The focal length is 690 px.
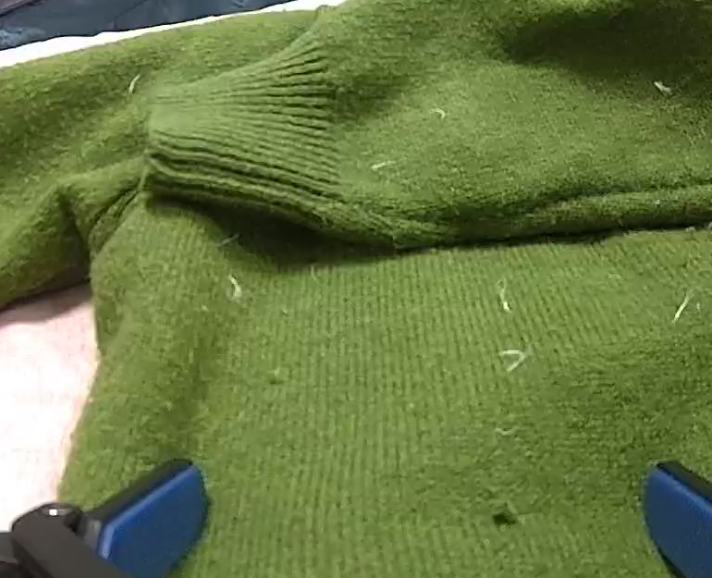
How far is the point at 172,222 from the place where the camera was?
0.189 metres

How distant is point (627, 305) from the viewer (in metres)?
0.164

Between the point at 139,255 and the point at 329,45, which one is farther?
the point at 329,45

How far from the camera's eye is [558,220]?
0.190 m

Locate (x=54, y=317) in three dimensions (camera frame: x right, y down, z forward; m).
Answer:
(-0.098, 0.009, 0.209)

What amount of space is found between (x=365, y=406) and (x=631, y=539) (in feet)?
0.212

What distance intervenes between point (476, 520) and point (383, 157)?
0.114 metres

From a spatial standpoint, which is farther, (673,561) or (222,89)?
(222,89)

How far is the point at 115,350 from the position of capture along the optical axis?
0.163 m

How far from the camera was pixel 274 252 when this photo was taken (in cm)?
19.5

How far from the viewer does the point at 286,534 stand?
129 mm

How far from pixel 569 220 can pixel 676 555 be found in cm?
10.6

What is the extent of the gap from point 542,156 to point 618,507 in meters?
0.108

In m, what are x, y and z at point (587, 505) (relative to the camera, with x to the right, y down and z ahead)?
(0.046, 0.043, 0.128)

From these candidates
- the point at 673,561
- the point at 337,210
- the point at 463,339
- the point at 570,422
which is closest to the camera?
the point at 673,561

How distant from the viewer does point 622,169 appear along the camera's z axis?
0.189m

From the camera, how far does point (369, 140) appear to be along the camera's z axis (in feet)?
0.687
